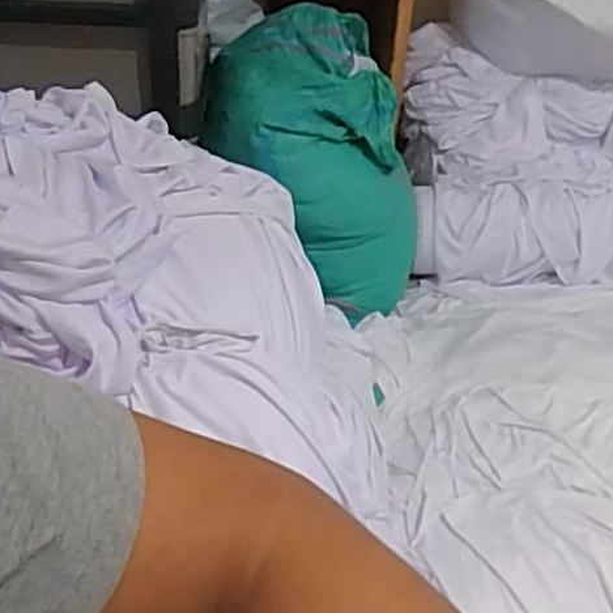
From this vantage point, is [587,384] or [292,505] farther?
[587,384]

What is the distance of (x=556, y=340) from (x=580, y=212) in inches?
13.40

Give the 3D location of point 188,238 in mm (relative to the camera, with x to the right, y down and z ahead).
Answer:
(-145, -85, 1018)

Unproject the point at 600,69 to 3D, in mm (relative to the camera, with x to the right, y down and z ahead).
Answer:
(681, -547, 1879)

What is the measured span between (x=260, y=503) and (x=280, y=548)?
0.066 feet

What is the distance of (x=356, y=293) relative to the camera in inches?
66.08

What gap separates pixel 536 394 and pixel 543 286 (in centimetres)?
43.8

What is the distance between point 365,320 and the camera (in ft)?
5.45

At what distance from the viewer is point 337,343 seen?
1.37m

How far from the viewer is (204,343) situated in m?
0.89

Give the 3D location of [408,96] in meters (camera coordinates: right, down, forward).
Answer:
(0.254, -0.523, 2.021)

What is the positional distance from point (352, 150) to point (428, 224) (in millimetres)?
347

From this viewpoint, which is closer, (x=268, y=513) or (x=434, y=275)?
(x=268, y=513)

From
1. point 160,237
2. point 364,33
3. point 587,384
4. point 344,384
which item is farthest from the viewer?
point 364,33

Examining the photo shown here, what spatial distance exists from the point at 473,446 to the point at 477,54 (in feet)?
3.26

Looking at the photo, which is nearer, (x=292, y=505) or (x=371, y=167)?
(x=292, y=505)

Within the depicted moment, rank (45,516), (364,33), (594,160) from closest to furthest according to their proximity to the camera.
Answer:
1. (45,516)
2. (364,33)
3. (594,160)

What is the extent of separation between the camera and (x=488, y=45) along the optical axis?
1.93m

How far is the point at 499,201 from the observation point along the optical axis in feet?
5.98

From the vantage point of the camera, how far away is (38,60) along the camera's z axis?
1432 millimetres

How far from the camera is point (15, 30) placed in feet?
4.57

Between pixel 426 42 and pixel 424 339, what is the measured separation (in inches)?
31.72

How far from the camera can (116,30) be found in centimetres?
139.5
